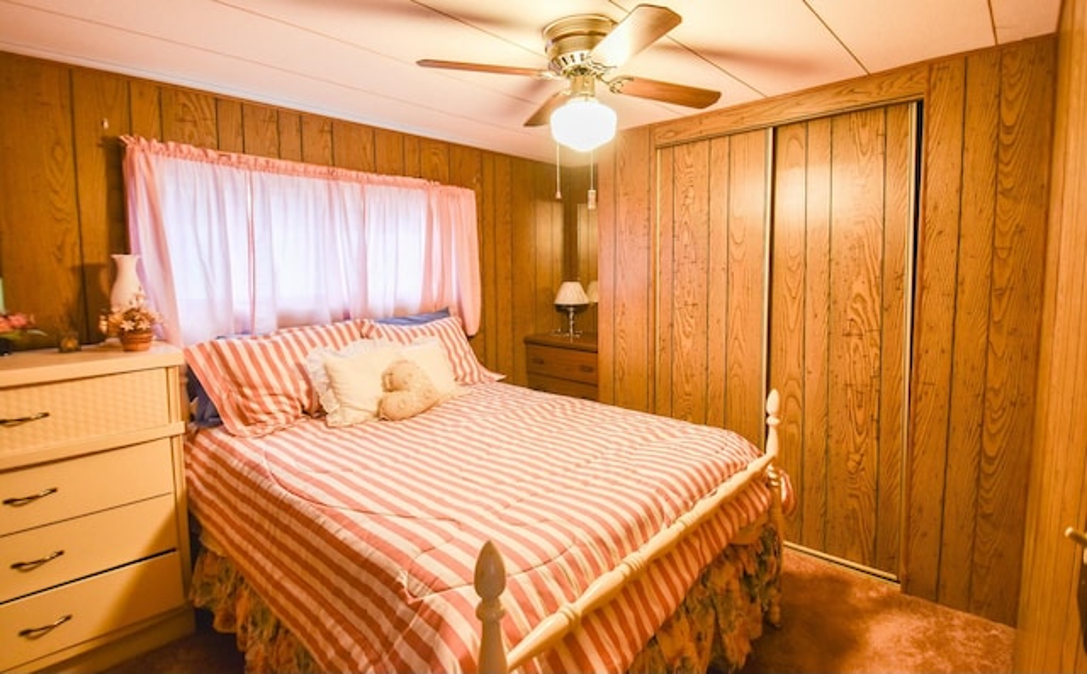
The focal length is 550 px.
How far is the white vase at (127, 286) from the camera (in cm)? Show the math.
Endpoints: (121, 253), (121, 311)
Real size: about 22.2 cm
Size in the image = 311 - 253 = 58 px
Distance = focal length * real size / size in the image = 550 * 22.2 / 58 = 210.5 cm
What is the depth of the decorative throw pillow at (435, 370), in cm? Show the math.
Endpoints: (416, 339), (449, 398)
Real size: about 32.5 cm
Size in the image = sqrt((449 - 416)^2 + (398 - 339)^2) = 68 px
Distance = focal length * real size / size in the image = 550 * 32.5 / 68 = 262.9 cm
